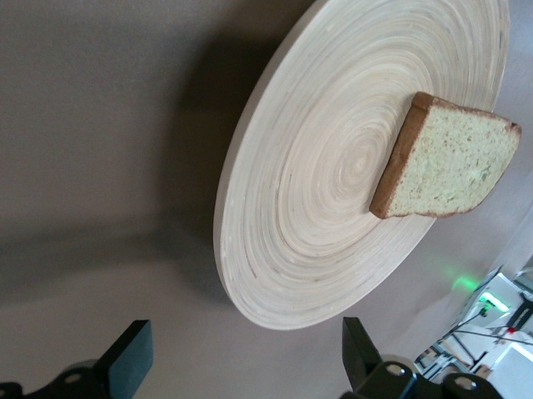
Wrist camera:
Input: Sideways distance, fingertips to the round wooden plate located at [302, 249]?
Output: Right: 3.9 centimeters
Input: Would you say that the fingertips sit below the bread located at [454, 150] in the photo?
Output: Yes
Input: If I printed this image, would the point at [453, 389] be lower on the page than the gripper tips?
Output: Yes
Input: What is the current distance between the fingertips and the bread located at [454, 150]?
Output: 24.5 centimeters
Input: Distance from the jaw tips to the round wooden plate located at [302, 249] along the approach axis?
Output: 11.3 centimeters
